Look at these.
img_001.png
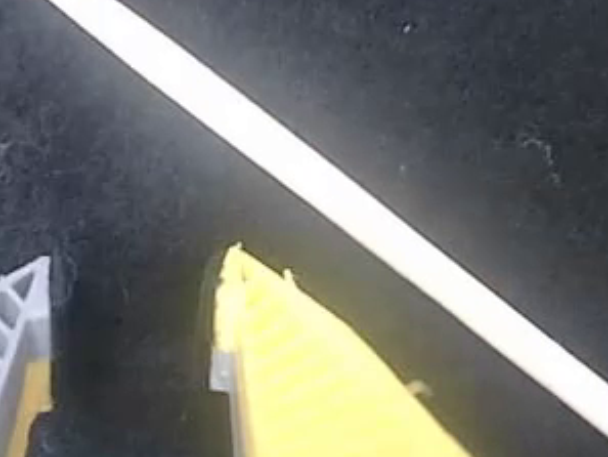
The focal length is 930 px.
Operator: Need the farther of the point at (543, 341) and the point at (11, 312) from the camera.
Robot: The point at (543, 341)
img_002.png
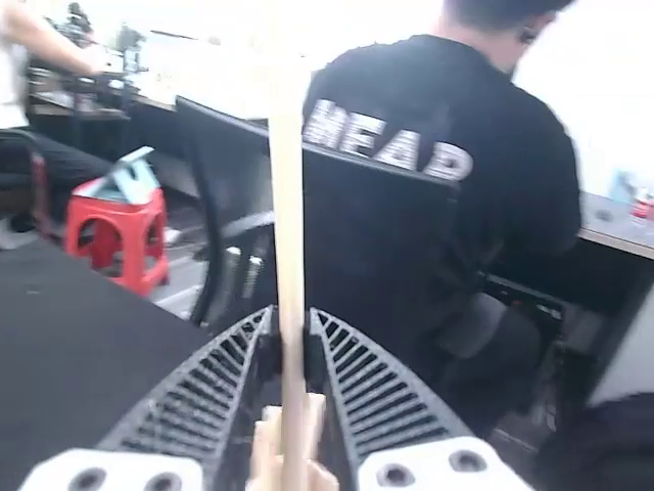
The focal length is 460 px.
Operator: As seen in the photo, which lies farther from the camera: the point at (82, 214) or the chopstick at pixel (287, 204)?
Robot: The point at (82, 214)
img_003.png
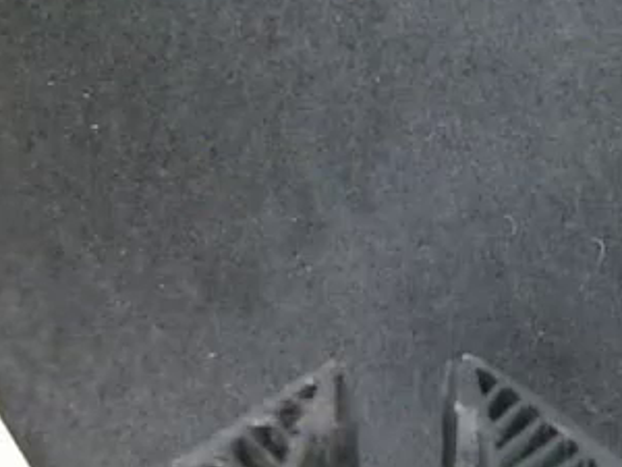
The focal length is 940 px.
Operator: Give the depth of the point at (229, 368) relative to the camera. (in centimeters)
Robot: 17.7 cm
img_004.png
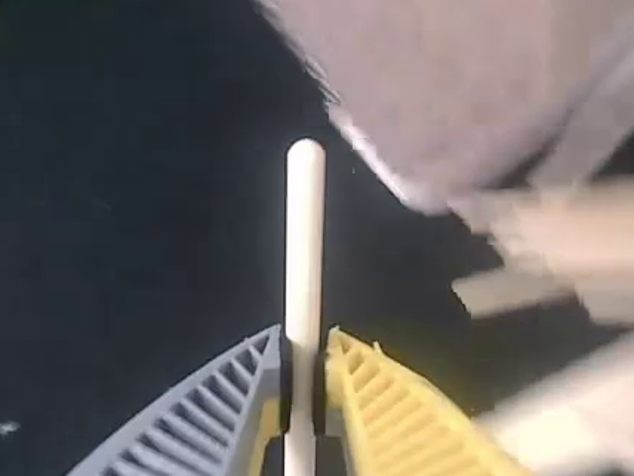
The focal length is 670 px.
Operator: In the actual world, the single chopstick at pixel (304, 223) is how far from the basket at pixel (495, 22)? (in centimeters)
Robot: 9.8 cm
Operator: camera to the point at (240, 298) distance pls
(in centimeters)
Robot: 29.4 cm
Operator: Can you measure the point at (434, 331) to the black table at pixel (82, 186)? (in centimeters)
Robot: 20.6 cm
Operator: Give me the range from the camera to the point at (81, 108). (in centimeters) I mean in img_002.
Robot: 159.2 cm
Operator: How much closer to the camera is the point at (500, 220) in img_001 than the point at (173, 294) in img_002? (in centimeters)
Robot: 141.8 cm
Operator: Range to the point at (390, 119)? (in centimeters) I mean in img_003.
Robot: 18.8 cm
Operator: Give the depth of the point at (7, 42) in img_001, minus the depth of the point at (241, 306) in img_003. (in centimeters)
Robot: -6.3 cm
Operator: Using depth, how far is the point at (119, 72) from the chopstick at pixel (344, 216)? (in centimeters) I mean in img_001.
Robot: 3.6 cm
